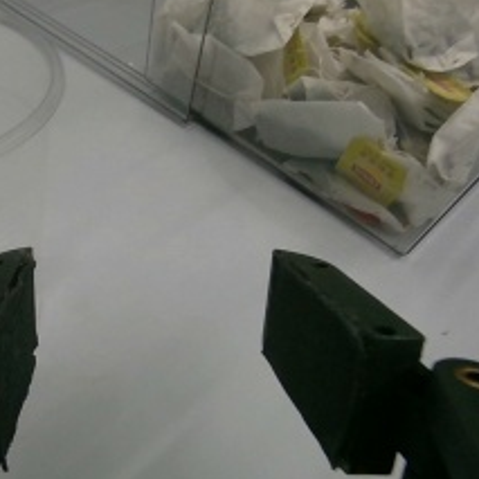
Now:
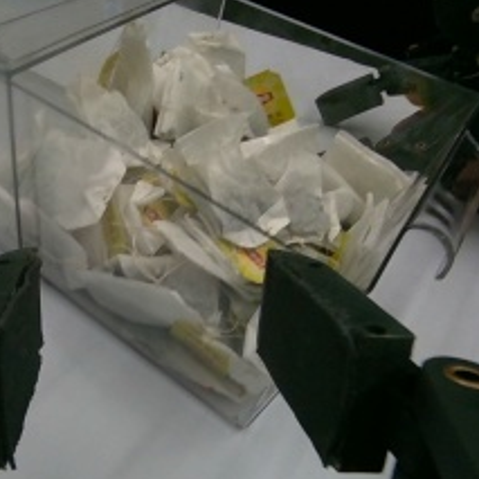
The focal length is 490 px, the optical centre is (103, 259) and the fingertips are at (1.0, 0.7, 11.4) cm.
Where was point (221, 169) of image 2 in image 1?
[411, 4]
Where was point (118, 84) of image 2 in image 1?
out of view
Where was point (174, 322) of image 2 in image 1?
[350, 142]
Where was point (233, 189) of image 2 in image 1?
[424, 20]
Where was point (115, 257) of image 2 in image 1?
[298, 80]
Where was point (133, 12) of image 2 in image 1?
out of view
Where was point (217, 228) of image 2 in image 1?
[405, 53]
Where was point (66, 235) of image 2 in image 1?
[246, 63]
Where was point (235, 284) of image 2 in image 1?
[418, 106]
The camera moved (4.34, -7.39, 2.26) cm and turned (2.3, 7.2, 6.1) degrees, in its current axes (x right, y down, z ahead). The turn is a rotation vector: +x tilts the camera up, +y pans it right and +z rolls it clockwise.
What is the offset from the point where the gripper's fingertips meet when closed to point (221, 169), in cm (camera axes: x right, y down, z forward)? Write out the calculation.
In image 1: (411, 4)
Lens distortion: small
With the camera's turn undone = (411, 4) rotated by (-2.3, -7.2, -6.1) degrees = (301, 18)
Parallax in y = 18 - 169 = -151 px
Pixels from centre = 18 - 259 = -241 px
Depth = (focal length * move down - pixels from centre * move ahead) / parallax = (490 * (-7.39) - (-241) * 2.26) / (-151) = (-3621.1 - (-544.66)) / (-151) = -3076.44 / (-151) = 20.4 cm
Right of the camera = (x - centre x) * depth / focal length = (221 - 103) * 20.4 / 490 = 4.9 cm
Down from the camera = (y - centre y) * depth / focal length = (169 - 259) * 20.4 / 490 = -3.7 cm
Offset = (right, down, depth) - fingertips = (4.9, -3.7, 20.4) - (1.0, 0.7, 11.4) = (3.9, -4.4, 9.0) cm
Is that point where the fingertips would close? no
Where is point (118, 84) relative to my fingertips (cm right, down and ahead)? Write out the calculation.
In image 1: out of view, so can't triangulate
Estimated depth ≈ 24.4 cm
Right of the camera = (x - centre x) * depth / focal length = (118 - 103) * 24.4 / 490 = 0.7 cm
Down from the camera = (y - centre y) * depth / focal length = (84 - 259) * 24.4 / 490 = -8.7 cm
Offset = (right, down, depth) - fingertips = (0.7, -8.7, 24.4) - (1.0, 0.7, 11.4) = (-0.3, -9.4, 13.0) cm
Is that point where the fingertips would close? no
